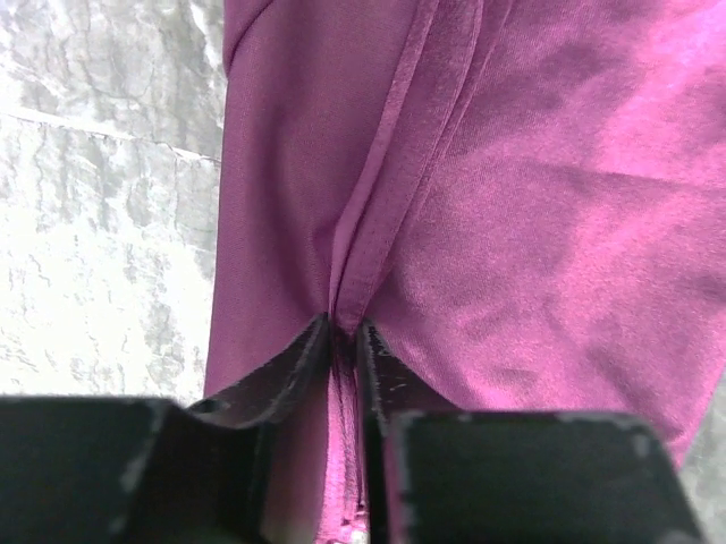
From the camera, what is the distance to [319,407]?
120mm

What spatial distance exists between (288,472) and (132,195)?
0.122 metres

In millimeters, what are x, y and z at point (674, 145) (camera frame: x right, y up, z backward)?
(92, 38, -129)

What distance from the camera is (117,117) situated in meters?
0.146

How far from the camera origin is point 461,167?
0.135 metres

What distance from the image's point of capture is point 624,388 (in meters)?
0.155

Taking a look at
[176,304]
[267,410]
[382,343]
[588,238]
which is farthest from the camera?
[176,304]

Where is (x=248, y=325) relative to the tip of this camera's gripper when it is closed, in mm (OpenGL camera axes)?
(-32, 0, -2)

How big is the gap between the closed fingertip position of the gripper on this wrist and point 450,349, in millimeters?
38

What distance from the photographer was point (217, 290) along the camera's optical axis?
15.5 cm

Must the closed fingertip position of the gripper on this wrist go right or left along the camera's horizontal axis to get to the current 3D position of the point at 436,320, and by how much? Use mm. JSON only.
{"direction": "right", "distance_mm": 31}

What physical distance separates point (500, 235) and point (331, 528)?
122 millimetres

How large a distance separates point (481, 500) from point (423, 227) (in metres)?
0.117

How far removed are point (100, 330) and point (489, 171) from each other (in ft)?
0.515

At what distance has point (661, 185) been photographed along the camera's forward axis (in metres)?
0.134

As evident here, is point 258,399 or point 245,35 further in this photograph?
point 245,35

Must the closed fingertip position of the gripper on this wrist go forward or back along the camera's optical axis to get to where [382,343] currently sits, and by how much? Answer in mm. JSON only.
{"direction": "back", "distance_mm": 33}

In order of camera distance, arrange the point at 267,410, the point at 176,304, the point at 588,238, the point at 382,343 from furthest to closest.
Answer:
the point at 176,304 > the point at 588,238 > the point at 382,343 > the point at 267,410

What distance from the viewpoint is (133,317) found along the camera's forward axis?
17.1 cm

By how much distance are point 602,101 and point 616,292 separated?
0.061m

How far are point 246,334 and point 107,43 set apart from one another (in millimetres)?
103

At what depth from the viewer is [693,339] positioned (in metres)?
0.146

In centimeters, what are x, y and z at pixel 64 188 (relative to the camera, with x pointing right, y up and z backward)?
(-10.6, 3.1, -15.6)

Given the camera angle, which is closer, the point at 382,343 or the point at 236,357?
the point at 382,343

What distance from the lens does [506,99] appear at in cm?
12.8

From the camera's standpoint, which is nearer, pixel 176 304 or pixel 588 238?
pixel 588 238

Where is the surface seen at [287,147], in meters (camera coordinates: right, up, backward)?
(-0.023, 0.039, -0.137)
